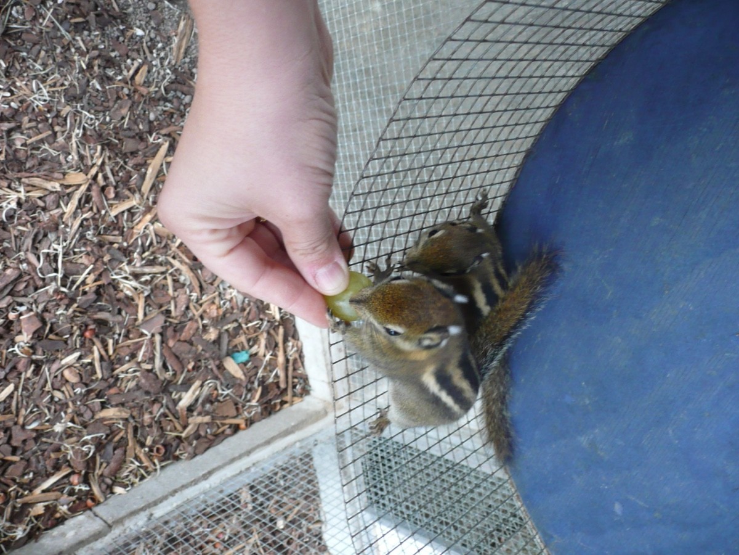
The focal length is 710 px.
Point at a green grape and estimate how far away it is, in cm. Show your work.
Position in the image: (344, 296)
Edges: (335, 316), (362, 274)
Size in pixels = √((362 − 335)² + (316 − 274)²) = 50 px
True size ≈ 2.0 cm
Depth = focal length × true size / size in pixels = 710 × 2.0 / 50 = 28.4 cm
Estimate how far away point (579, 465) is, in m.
0.255
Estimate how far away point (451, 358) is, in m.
0.283
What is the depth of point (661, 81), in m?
0.229
